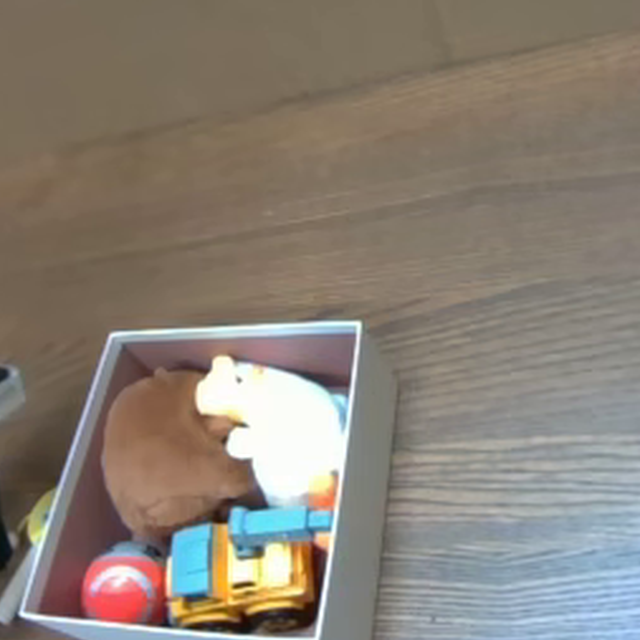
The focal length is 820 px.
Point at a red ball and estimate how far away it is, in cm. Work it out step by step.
Pixel: (127, 570)
Endpoints: (123, 545), (123, 621)
Size in the image = 621 − 545 = 76 px
True size ≈ 4.5 cm
Depth = focal length × true size ÷ size in the image = 820 × 4.5 ÷ 76 = 48.6 cm
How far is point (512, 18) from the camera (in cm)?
72.5
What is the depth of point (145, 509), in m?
0.52
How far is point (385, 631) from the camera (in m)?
0.50
